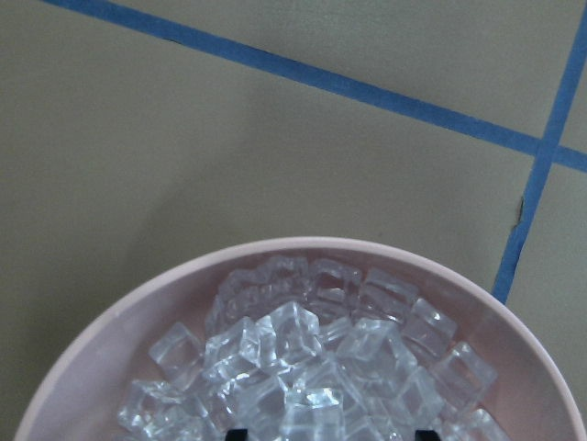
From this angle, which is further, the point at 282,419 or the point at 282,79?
the point at 282,79

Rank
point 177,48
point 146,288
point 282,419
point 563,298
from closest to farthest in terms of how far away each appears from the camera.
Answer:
point 146,288 → point 282,419 → point 177,48 → point 563,298

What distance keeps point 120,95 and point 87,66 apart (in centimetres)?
2.2

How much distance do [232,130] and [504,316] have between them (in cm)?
15.6

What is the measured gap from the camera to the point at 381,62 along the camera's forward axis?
0.748 feet

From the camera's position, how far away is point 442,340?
185 millimetres

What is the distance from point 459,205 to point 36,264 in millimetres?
232

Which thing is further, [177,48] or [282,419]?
[177,48]

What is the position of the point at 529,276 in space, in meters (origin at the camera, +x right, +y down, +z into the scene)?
(0.134, 0.032, 0.242)

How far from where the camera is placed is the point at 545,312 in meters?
0.24

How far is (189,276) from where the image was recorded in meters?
0.14

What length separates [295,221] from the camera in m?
0.23

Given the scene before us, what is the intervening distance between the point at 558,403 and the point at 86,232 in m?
0.23

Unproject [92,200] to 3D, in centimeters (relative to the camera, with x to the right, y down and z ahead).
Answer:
(-10.8, -1.0, 22.5)

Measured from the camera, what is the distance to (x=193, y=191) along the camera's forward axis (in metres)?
0.23

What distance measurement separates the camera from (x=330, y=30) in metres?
0.23

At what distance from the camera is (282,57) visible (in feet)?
0.74

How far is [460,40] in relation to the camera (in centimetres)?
22.9

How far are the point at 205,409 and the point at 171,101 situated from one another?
15.2 cm

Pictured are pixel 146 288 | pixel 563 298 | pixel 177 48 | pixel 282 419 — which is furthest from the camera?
pixel 563 298

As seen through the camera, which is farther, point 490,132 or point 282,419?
point 490,132

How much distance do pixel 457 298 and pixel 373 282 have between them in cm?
4.0

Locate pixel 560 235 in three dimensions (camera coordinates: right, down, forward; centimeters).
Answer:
(15.1, 0.9, 24.1)
